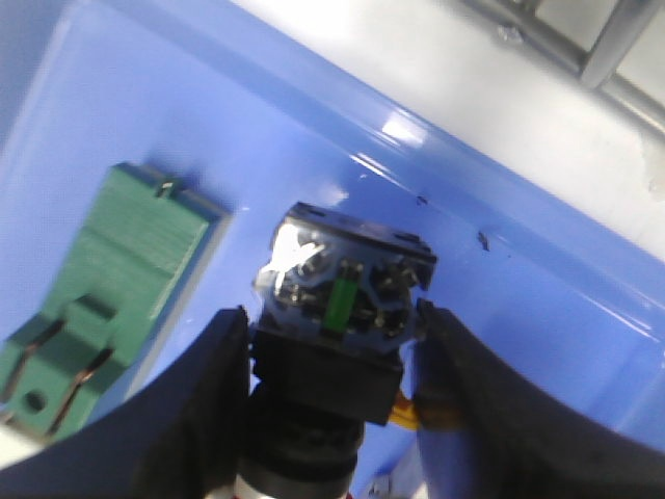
Quick check: how far is the spot at pixel x=48, y=193 from the spot at pixel x=97, y=157?
[1] 29 millimeters
[2] 48 millimeters
[3] 17 millimeters
1
How far is the spot at pixel x=591, y=469 from me, looking through this camera?
[1] 226 millimeters
[2] 117 millimeters
[3] 61 millimeters
3
So which is further, the spot at pixel x=490, y=86 or the spot at pixel x=460, y=385?
[1] the spot at pixel x=460, y=385
[2] the spot at pixel x=490, y=86
2
